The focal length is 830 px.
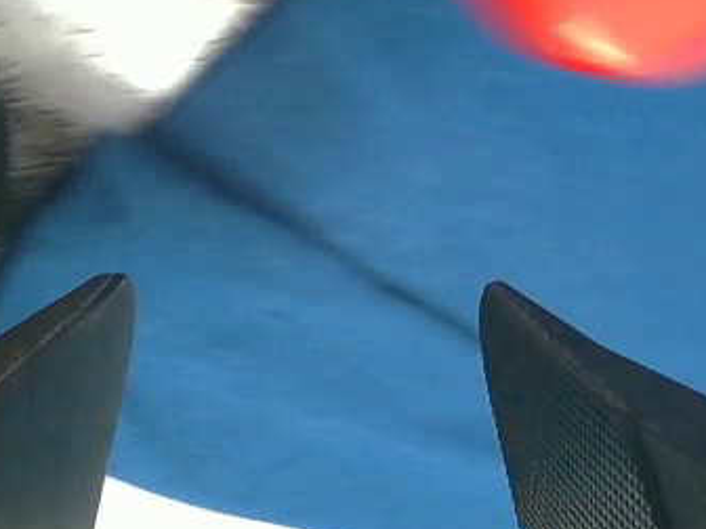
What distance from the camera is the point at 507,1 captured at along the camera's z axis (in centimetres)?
7.1

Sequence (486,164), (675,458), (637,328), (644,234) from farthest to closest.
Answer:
(637,328) → (644,234) → (486,164) → (675,458)

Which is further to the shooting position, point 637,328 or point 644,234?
point 637,328

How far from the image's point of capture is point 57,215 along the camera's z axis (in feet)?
0.547

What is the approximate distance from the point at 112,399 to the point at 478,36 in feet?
0.322

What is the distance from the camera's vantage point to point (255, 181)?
0.174 m

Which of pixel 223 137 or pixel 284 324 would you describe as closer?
pixel 223 137

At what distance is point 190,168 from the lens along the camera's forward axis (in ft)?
0.551

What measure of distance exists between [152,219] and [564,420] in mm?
103

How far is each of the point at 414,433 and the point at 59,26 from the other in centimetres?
15.9

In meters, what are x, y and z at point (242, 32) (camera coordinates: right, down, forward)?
(-0.021, -0.043, 0.150)

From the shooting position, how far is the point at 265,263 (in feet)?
0.624

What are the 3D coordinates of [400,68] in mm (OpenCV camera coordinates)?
(9, -40, 165)

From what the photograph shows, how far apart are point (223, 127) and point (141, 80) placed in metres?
0.019

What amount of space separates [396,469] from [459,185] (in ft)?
0.350

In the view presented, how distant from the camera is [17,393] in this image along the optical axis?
94mm

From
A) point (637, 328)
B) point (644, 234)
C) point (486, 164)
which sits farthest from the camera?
point (637, 328)

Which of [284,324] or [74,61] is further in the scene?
[284,324]

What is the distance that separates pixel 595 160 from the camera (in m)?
0.195

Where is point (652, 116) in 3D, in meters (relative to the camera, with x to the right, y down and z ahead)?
(0.069, -0.034, 0.190)

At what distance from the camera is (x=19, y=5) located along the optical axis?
13.5cm

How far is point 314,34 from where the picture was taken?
0.507 ft

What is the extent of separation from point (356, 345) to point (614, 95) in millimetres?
88
